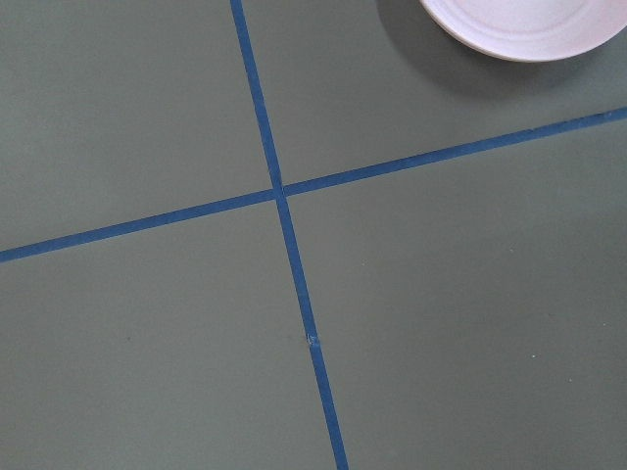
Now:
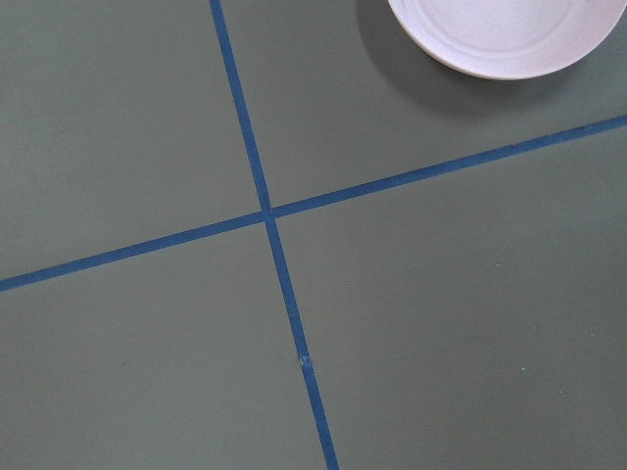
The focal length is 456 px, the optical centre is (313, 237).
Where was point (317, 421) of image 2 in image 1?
[323, 403]
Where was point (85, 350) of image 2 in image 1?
[89, 324]
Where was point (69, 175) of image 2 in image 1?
[76, 146]
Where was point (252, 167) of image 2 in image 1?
[264, 144]
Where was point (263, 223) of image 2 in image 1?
[273, 201]
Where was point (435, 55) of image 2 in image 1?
[456, 34]
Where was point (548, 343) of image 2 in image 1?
[558, 331]
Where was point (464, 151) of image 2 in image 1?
[481, 134]
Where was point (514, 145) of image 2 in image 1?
[532, 130]
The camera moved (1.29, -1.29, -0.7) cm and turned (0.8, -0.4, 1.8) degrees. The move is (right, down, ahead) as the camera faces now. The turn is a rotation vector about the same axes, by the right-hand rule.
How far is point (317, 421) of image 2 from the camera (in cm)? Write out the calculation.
Match in image 1: (323, 403)
Lens distortion: small
Corrected for the turn = (323, 403) rotated by (-0.8, 0.4, -1.8) degrees = (332, 410)
Parallax in x = 332 − 317 = 15 px
Pixels from centre = 332 − 313 = 19 px
Depth = (focal length × move right − pixels from centre × move ahead) / parallax = (456 × 1.29 − 19 × (-0.7)) / 15 = (588.24 − (-13.3)) / 15 = 601.54 / 15 = 40.1 cm
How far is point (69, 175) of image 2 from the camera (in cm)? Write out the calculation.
Match in image 1: (76, 146)
Lens distortion: small
Corrected for the turn = (76, 146) rotated by (-0.8, 0.4, -1.8) degrees = (78, 160)
Parallax in y = 160 − 175 = -15 px
Pixels from centre = 160 − 237 = -77 px
Depth = (focal length × move down − pixels from centre × move ahead) / parallax = (456 × (-1.29) − (-77) × (-0.7)) / (-15) = (-588.24 − 53.9) / (-15) = -642.14 / (-15) = 42.8 cm
